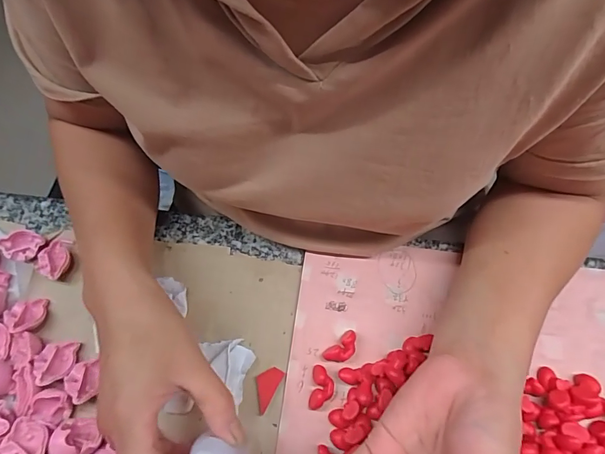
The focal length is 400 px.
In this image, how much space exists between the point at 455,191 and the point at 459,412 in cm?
13.2

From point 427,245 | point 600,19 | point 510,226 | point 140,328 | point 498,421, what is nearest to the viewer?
point 600,19

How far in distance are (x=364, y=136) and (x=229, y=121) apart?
0.087m

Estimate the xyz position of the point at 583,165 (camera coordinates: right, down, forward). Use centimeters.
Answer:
(19.1, -4.2, 27.0)

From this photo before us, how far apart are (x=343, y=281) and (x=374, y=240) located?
0.046 meters

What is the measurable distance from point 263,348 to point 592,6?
296 millimetres

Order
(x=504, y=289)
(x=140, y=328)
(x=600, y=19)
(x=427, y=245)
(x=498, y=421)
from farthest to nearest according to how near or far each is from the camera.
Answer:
(x=427, y=245) > (x=504, y=289) > (x=140, y=328) > (x=498, y=421) > (x=600, y=19)

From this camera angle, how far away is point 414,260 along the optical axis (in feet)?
1.170

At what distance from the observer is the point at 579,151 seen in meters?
0.260

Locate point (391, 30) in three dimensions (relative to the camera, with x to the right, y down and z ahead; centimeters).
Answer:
(4.3, -9.6, 19.3)

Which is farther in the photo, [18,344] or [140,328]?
[18,344]

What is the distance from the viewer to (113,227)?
28.9cm

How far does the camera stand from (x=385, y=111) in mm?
232

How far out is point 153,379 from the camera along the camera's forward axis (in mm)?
230

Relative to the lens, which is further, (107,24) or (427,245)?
(427,245)

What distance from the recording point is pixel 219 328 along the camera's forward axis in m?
0.334

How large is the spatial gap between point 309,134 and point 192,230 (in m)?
0.175

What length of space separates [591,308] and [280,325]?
0.262 m

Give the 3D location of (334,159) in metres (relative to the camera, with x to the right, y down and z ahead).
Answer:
(0.021, -0.044, 0.260)

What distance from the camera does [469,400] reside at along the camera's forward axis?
0.222m

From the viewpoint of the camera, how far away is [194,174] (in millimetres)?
288

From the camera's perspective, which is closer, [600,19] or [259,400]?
[600,19]

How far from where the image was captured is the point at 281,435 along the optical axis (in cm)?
29.9
